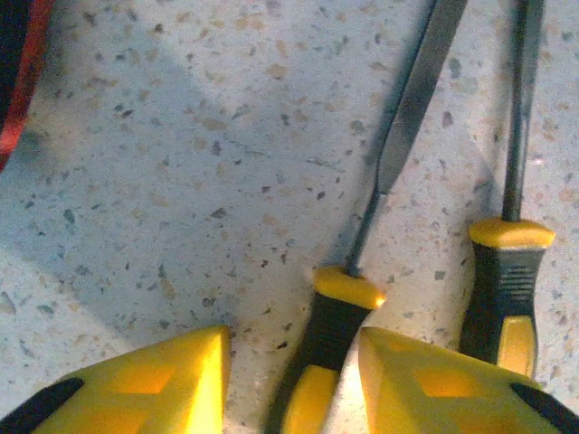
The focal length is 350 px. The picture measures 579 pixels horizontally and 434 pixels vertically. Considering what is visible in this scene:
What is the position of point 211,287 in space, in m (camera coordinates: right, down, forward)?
(-0.020, 0.018, 0.090)

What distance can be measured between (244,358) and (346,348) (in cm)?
2.8

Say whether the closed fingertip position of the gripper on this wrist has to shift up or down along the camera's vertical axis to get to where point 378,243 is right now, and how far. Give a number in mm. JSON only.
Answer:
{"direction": "up", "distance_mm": 27}

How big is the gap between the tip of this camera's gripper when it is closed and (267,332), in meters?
0.008

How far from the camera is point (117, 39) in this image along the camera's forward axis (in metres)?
0.08

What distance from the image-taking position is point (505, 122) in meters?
0.09

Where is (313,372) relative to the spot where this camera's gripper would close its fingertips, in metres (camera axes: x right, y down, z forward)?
(0.005, 0.008, 0.002)

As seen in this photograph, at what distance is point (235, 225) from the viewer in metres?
0.09

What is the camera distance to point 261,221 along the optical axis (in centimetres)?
8.7

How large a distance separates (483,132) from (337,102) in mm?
37

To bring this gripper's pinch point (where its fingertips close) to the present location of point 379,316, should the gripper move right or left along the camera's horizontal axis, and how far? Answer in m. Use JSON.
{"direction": "right", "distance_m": 0.023}

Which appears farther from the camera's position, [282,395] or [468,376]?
[282,395]

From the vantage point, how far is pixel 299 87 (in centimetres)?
8.1

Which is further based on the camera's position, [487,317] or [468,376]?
[487,317]

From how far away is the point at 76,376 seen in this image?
0.06m

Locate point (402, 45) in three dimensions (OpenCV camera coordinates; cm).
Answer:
(2.6, -3.9, 8.1)

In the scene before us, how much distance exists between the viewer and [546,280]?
9.5 centimetres

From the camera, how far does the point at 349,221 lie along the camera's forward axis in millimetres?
89

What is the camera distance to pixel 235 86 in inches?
3.17

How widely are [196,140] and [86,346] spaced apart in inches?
2.42

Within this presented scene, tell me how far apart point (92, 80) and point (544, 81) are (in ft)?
0.35

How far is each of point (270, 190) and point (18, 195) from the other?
0.06m

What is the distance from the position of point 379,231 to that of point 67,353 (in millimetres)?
88

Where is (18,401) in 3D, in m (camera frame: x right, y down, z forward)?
(-0.073, 0.050, 0.094)

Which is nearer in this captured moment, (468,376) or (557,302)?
(468,376)
